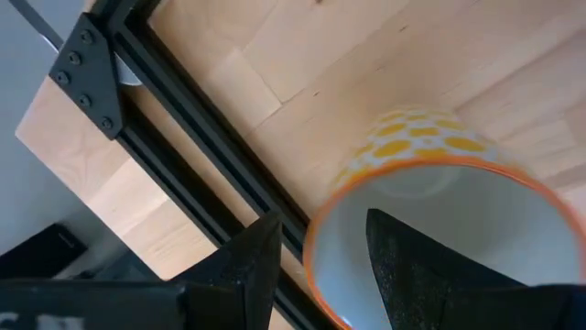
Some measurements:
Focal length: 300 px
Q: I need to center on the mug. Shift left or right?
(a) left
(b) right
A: b
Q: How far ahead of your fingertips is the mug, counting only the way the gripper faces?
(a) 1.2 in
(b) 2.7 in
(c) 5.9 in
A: b
